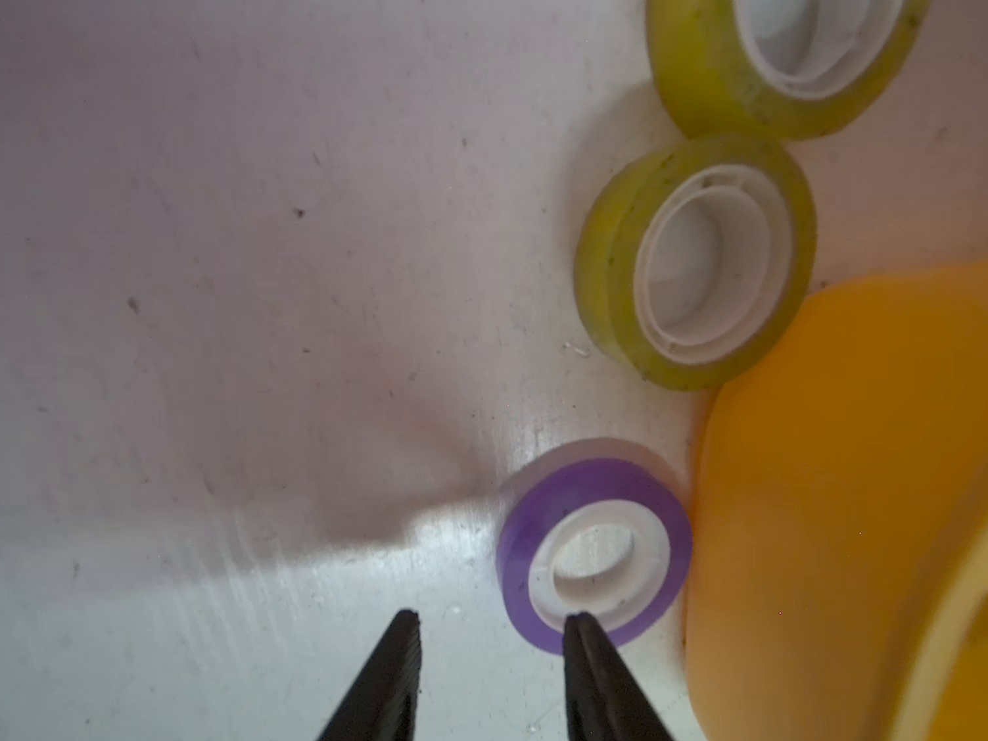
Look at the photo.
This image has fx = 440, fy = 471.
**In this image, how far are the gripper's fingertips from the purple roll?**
The gap is 4 cm.

